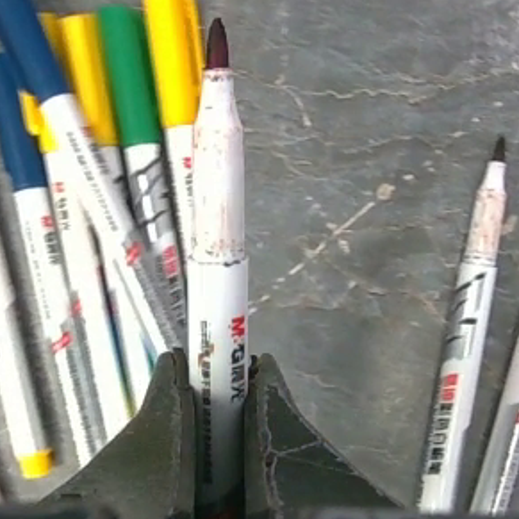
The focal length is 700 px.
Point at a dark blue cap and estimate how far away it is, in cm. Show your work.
Pixel: (6, 0)
Endpoints: (1, 40), (40, 23)
Apparent size = √((40 - 1)² + (40 - 23)²) = 43 px
Real size ≈ 1.2 cm
Depth = focal length · real size / apparent size = 700 · 1.2 / 43 = 19.5 cm
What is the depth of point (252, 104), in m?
0.208
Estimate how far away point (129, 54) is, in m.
0.201
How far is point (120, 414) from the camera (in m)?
0.210
